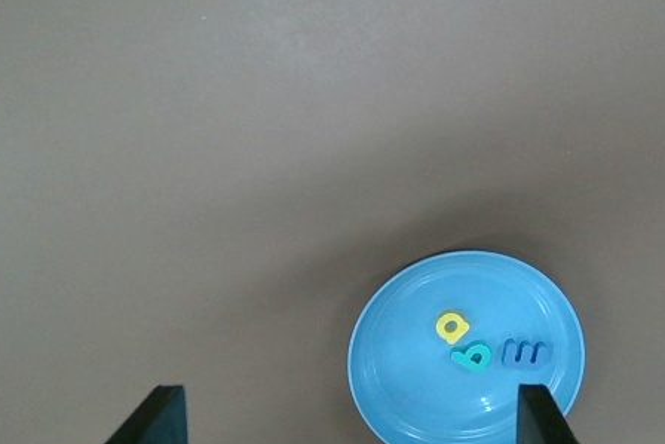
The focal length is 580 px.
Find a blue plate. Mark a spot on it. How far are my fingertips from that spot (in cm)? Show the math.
Where the fingertips would meet: at (352, 399), depth ≈ 16.4 cm
Blue plate: at (465, 327), depth ≈ 48.3 cm
Forward = object depth − fingertip depth = 48.3 − 16.4 = 31.9 cm
Right of the fingertips ≈ 7.4 cm
Down from the fingertips ≈ 6.0 cm
Distance = √(forward² + right² + down²) = √(31.9² + 7.4² + 6.0²) = 33.3 cm
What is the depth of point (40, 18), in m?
0.440
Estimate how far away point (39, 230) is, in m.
0.470
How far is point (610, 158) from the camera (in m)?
0.472
